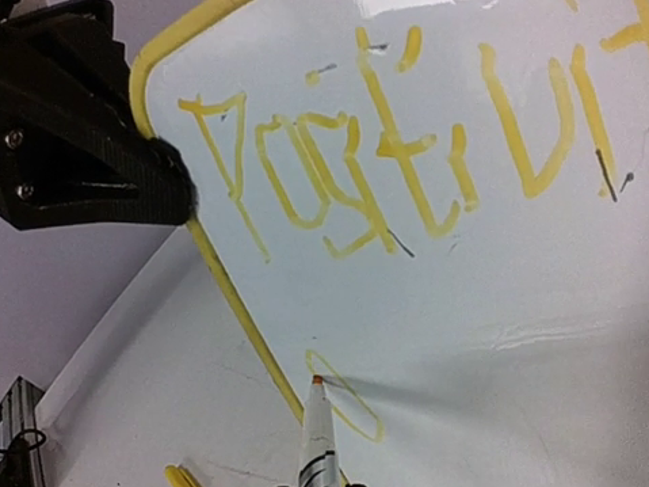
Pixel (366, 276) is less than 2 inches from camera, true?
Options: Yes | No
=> No
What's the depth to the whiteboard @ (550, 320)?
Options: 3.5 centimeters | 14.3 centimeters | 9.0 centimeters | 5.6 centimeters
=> 9.0 centimeters
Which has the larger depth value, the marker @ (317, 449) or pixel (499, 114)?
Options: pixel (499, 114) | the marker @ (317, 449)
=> the marker @ (317, 449)
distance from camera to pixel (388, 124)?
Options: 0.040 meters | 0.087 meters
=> 0.087 meters
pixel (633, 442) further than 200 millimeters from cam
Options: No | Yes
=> No
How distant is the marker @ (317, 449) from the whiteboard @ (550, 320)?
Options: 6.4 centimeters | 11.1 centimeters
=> 6.4 centimeters
